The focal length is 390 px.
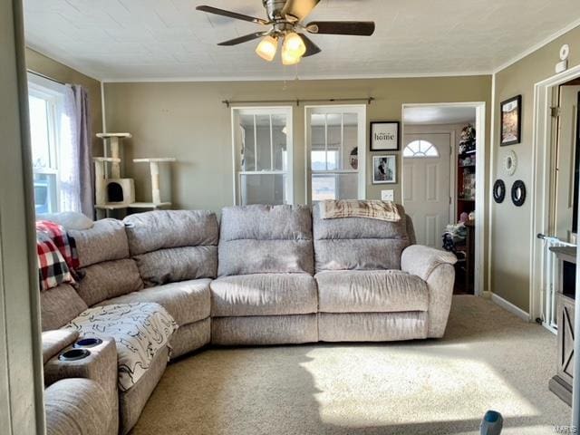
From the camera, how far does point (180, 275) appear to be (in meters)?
3.19

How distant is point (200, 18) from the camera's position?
105 inches

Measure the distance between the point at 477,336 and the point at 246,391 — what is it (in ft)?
6.23

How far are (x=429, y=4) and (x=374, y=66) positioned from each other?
1.36 metres

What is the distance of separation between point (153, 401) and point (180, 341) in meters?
0.51

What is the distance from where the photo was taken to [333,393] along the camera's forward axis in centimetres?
223

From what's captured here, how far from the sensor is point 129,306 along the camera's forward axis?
2385mm

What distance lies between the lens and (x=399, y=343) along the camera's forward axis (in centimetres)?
296

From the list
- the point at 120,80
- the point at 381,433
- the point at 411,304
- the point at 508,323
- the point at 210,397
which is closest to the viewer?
the point at 381,433

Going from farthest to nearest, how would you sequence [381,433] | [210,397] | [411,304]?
[411,304], [210,397], [381,433]

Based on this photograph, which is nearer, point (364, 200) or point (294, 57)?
point (294, 57)

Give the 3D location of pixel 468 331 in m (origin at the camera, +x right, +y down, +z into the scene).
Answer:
(1.46, 0.93, 3.18)

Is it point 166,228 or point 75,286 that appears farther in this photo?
point 166,228

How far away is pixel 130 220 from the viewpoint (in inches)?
130

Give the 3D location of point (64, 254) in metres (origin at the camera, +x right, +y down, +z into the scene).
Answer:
(-1.42, 0.23, 2.45)

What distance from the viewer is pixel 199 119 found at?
13.7 ft

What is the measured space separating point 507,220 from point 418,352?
70.2 inches

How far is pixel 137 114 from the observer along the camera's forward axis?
4184 mm

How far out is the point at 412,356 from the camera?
2.71m

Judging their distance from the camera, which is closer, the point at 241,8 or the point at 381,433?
the point at 381,433

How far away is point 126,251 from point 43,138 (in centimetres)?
133

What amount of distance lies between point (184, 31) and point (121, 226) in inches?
62.4

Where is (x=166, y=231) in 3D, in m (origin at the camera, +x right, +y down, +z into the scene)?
(-1.06, 0.12, 3.31)
